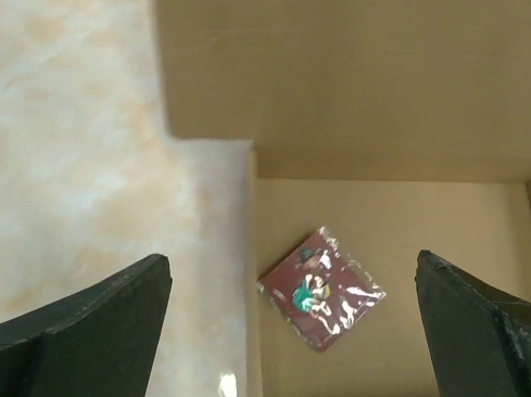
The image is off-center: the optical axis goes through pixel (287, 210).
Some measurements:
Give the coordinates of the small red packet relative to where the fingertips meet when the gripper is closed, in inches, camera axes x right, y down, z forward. (1.0, 1.6, 6.7)
